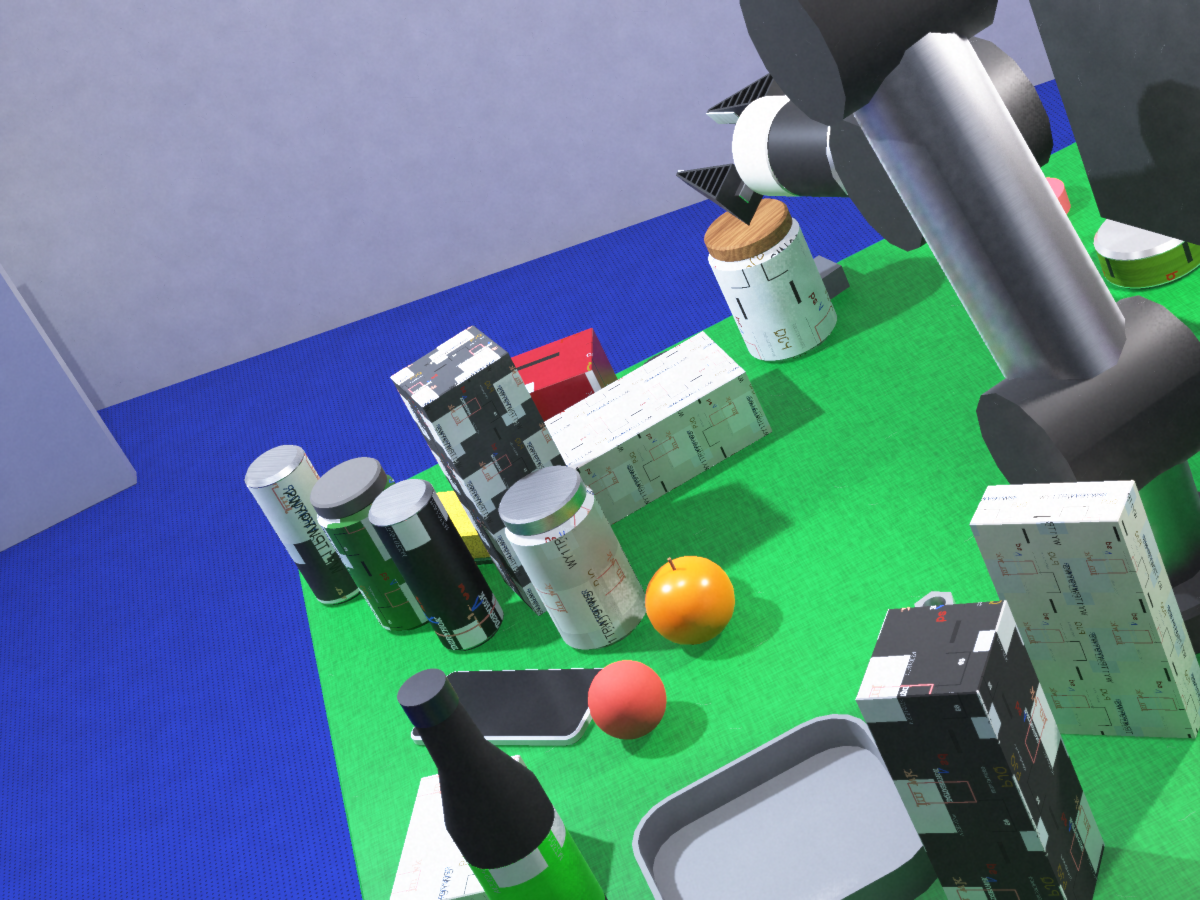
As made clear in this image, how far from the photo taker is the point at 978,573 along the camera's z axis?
143.5 centimetres

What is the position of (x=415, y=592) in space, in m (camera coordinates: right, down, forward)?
(-0.139, 0.107, 1.586)

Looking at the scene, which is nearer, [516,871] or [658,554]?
[516,871]

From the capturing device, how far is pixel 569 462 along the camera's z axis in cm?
165.0

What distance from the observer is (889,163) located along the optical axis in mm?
1227

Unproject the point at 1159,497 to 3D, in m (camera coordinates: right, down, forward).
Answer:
(0.333, 0.028, 1.257)

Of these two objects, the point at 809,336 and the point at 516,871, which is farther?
the point at 809,336

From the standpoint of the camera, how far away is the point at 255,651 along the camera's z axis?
356.6 cm

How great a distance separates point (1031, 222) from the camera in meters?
1.211

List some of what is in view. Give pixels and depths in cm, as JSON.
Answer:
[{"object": "box", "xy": [660, 426], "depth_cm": 164.9}]

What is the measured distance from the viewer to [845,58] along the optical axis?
46.09 inches

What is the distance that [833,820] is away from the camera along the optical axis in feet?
4.248

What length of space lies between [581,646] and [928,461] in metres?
0.291

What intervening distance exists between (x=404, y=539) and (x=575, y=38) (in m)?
2.676

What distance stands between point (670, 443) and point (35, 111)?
2933mm

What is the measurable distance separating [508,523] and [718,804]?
26.7 cm

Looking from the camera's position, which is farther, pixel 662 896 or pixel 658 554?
pixel 658 554

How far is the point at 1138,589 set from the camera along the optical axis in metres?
1.174
